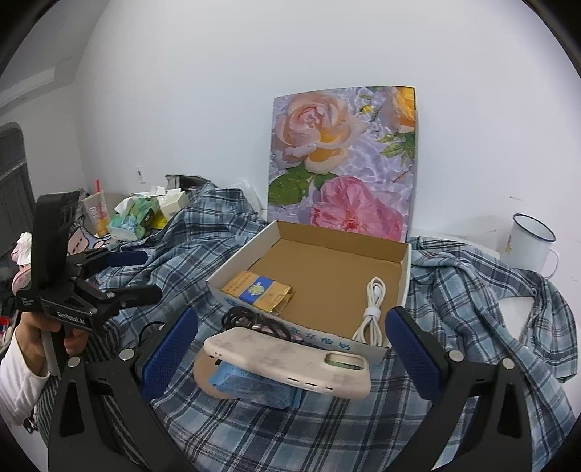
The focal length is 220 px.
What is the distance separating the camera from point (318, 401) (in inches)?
6.80

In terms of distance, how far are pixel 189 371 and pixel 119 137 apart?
1.327 m

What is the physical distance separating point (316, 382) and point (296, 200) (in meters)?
0.363

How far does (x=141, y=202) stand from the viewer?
490 millimetres

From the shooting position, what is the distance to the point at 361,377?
150mm

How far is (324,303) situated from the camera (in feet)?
0.926

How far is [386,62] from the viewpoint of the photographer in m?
0.304

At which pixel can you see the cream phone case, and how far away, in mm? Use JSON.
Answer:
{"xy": [286, 357], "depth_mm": 177}

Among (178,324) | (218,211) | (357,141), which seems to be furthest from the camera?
(218,211)

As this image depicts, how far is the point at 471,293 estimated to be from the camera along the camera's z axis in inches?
8.12

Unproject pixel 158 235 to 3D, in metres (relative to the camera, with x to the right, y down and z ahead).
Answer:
(-0.312, -0.018, 0.466)

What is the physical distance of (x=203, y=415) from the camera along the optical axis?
16.1 cm

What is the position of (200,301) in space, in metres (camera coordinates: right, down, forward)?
(-0.129, 0.085, 0.297)

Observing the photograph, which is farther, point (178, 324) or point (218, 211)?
point (218, 211)

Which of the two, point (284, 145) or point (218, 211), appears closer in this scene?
point (284, 145)

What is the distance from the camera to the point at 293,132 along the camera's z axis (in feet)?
1.382

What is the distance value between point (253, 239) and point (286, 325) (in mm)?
175

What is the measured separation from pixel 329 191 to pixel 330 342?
0.282m
